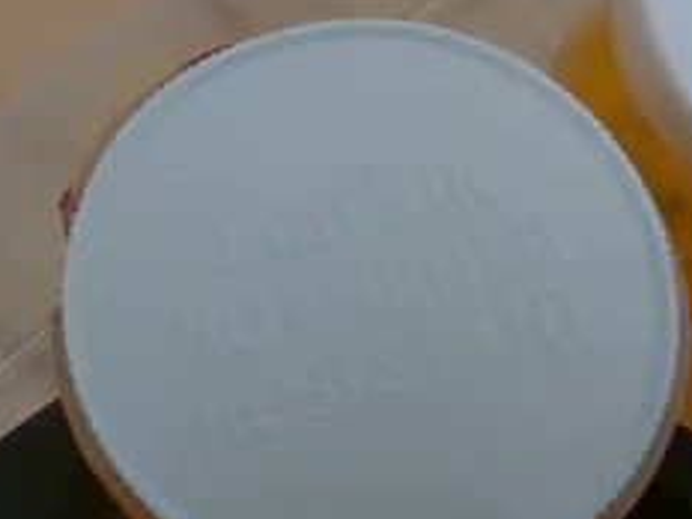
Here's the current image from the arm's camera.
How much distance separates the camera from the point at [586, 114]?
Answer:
7.5 cm
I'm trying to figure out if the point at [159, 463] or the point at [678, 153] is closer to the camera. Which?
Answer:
The point at [159, 463]
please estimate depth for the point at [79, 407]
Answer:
6.5 cm
